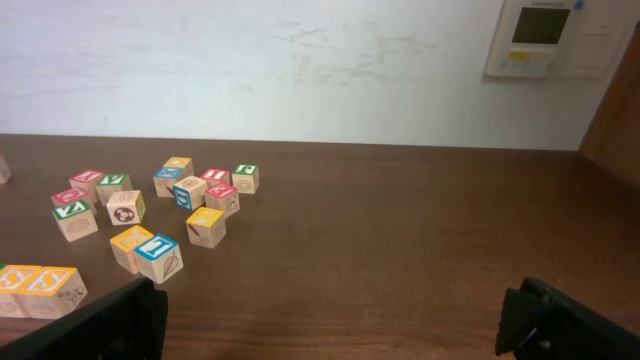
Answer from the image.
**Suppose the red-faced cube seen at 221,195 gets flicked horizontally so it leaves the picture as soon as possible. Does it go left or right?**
left

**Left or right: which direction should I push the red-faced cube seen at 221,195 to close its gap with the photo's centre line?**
right

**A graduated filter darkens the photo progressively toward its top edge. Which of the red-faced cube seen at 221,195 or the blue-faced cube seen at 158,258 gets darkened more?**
the red-faced cube

